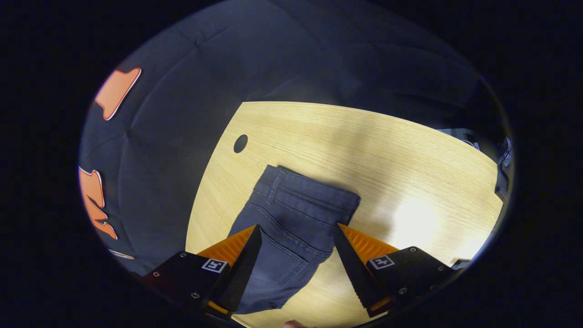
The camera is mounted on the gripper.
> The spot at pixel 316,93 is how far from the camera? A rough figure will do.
21 inches.
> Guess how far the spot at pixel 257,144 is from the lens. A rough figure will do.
12 inches.
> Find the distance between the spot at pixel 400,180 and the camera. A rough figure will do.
6 inches.
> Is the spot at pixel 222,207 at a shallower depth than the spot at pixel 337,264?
No.
